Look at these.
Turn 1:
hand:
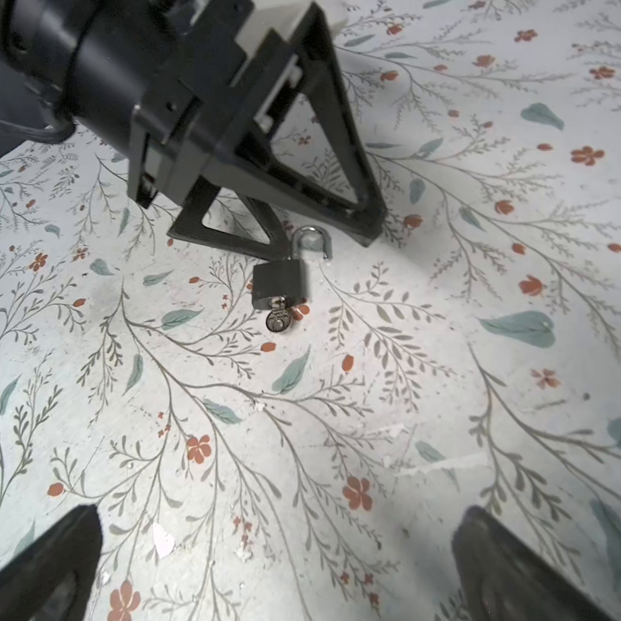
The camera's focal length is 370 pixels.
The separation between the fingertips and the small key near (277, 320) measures 14 centimetres.
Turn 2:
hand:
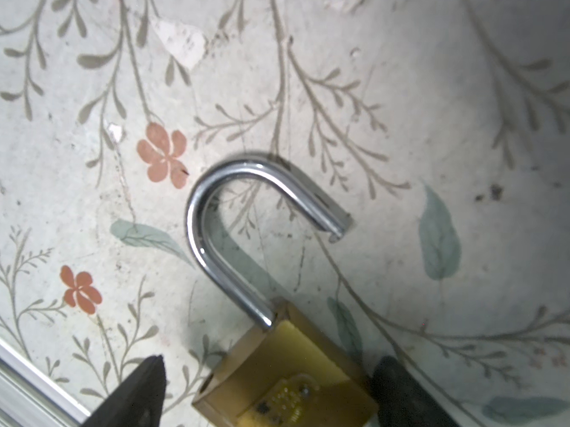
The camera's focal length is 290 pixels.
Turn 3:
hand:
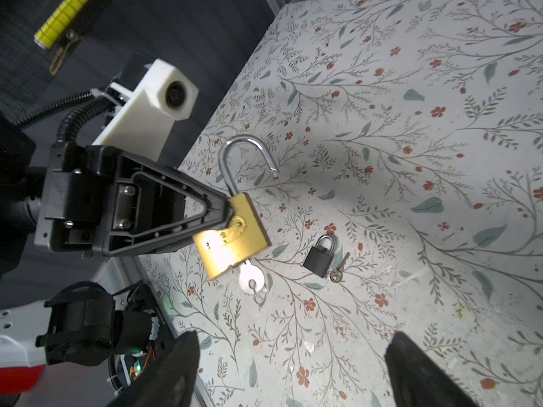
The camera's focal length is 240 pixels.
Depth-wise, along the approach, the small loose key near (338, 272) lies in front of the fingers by 17 centimetres.
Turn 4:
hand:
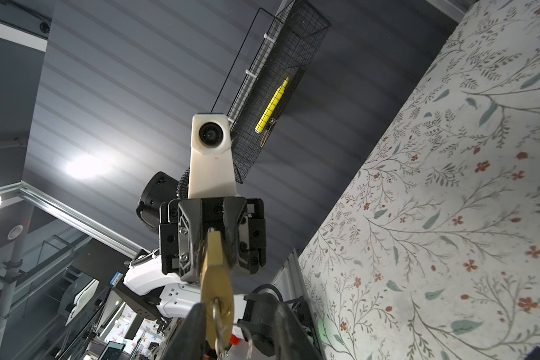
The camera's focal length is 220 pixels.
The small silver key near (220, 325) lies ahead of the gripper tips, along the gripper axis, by 1 centimetre.
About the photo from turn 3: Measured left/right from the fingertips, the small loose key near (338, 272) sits 6 centimetres right.
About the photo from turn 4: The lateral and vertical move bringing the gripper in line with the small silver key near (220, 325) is 1 centimetre left and 2 centimetres down.
